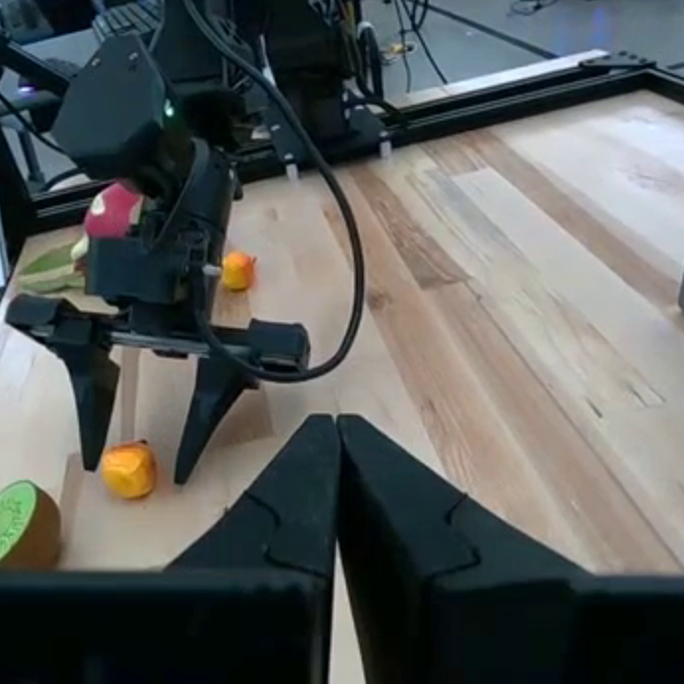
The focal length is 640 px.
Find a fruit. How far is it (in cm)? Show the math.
Position in the image: (127, 465)
Edges: (128, 443), (128, 499)
Size in the image = 499 - 443 = 56 px
Actual size ≈ 3.1 cm
Depth = focal length * actual size / size in the image = 640 * 3.1 / 56 = 35.4 cm
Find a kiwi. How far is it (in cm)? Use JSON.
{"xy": [12, 538], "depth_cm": 32.3}
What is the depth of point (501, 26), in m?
4.512
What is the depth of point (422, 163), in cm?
69.1
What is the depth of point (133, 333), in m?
0.386
